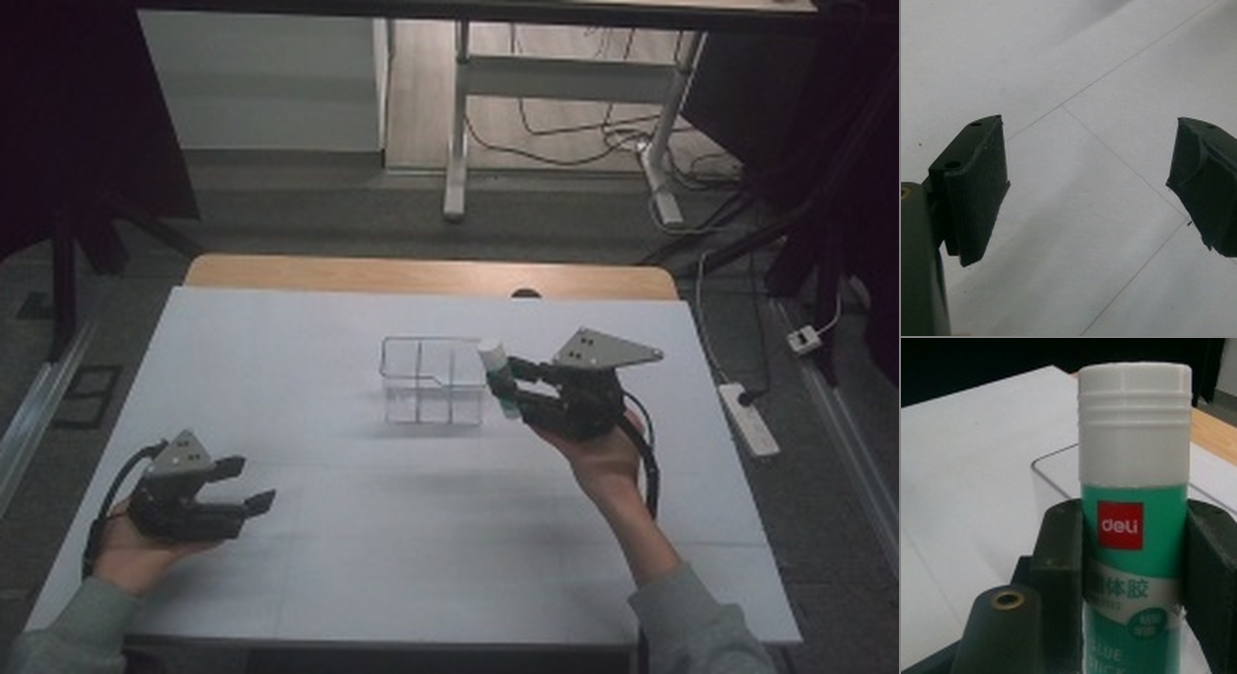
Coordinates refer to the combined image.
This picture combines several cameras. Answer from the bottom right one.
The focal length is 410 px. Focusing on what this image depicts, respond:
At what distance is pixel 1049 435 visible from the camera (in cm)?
46.7

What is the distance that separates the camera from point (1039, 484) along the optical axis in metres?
0.24

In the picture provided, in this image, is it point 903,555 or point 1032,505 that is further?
point 1032,505

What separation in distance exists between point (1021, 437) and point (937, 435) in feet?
0.31

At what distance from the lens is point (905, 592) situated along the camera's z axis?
30.3 cm

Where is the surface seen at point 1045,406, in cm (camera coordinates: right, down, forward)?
(-2.9, -12.4, 52.0)

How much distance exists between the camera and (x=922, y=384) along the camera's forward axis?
0.88 metres

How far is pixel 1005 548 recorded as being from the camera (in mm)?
332

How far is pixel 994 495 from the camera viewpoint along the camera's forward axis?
0.39m

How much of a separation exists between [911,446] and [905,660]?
26.3 centimetres

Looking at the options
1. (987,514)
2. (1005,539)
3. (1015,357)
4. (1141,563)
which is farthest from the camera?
(1015,357)

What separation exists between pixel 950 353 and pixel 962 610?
2.448 ft

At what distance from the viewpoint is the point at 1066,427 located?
0.48m

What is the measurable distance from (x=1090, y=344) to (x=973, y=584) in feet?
3.23

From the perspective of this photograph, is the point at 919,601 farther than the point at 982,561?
No

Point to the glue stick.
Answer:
(1134, 559)

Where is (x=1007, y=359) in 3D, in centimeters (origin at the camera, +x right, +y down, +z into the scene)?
(-14.4, -34.7, 98.9)

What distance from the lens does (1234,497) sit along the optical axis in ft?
1.21
